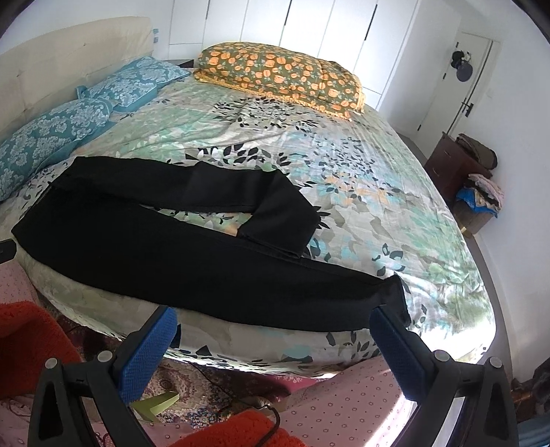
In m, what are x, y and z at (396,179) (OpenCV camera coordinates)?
(0.461, -0.177, 0.771)

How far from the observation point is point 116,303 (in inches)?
11.59

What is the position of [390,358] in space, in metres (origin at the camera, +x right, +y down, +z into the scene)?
(0.051, 0.058, 0.077)

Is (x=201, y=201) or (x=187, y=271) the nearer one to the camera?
(x=187, y=271)

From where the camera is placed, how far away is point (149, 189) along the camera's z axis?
1.557 ft

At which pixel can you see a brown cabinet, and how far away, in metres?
(453, 165), 1.471 metres

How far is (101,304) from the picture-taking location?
0.939ft

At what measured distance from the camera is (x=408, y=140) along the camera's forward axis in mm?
2717

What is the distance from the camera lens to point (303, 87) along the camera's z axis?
1.026 m

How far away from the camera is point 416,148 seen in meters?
2.602

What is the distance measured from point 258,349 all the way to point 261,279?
119 mm

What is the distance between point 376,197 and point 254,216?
407 mm

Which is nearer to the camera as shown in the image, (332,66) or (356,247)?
(356,247)

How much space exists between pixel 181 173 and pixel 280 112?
0.645 m

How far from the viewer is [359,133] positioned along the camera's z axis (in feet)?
3.291

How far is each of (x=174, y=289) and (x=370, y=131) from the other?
116.4cm

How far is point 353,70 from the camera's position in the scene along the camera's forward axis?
1.882 meters

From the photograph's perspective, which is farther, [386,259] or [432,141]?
[432,141]
